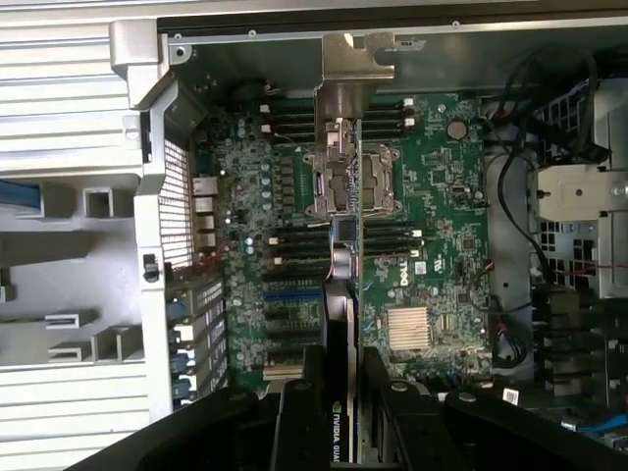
> The gpu at (x=338, y=334) — depth? Use a full sentence.
The distance between the lens and the gpu at (x=338, y=334) is 6.1 inches.
> the depth at the silver metal end bracket at (x=353, y=69)? Use a full sentence.
The silver metal end bracket at (x=353, y=69) appears at a camera distance of 5.6 inches.
> Compare the depth of the spot at (x=545, y=362) and the spot at (x=428, y=130); which is closer to the camera? Use a full sentence.
Comparing the spot at (x=545, y=362) with the spot at (x=428, y=130), the nearer to the camera is the spot at (x=545, y=362).
> How long would a straight line from the spot at (x=24, y=199) to the silver metal end bracket at (x=353, y=69) be? Use a full sentence.
The real-world distance between the spot at (x=24, y=199) and the silver metal end bracket at (x=353, y=69) is approximately 14.6 inches.
